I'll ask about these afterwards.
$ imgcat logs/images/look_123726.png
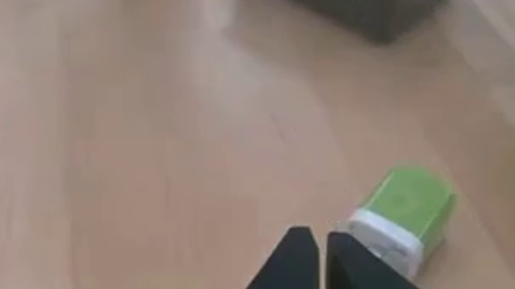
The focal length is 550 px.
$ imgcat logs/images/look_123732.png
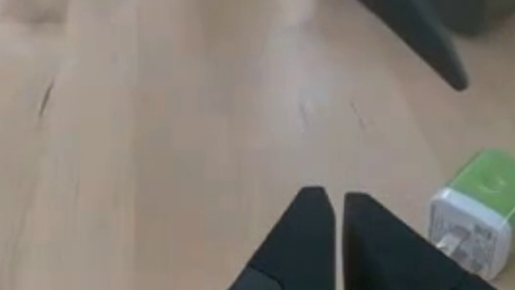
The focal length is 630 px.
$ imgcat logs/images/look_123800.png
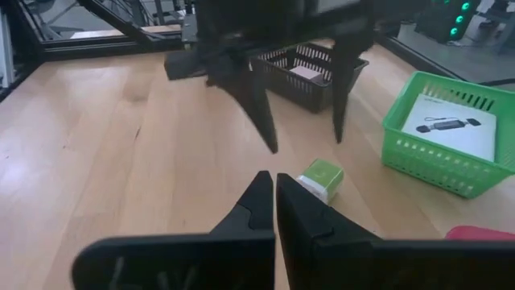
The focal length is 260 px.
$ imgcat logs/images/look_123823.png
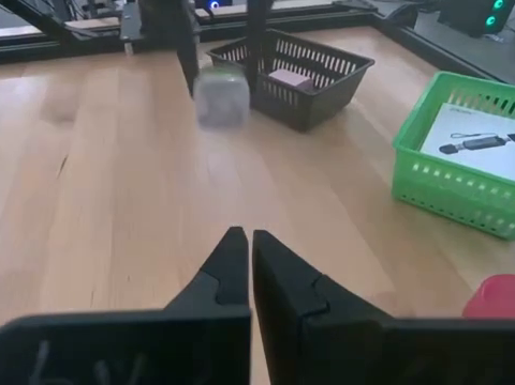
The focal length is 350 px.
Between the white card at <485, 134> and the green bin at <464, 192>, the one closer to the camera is the green bin.
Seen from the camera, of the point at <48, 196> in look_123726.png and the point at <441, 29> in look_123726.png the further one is the point at <441, 29> in look_123726.png.
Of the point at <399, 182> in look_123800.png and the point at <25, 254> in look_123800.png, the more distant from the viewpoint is the point at <399, 182> in look_123800.png.
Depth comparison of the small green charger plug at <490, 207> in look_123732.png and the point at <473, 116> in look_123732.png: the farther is the point at <473, 116> in look_123732.png.
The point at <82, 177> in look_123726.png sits 28.6 centimeters from the camera.
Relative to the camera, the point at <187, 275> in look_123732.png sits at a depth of 26.2 centimeters.
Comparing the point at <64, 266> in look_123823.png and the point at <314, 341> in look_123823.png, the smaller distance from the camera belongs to the point at <314, 341> in look_123823.png.
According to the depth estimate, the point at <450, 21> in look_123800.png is 290.3 centimeters from the camera.
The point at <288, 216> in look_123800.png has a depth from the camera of 8.4 centimeters.
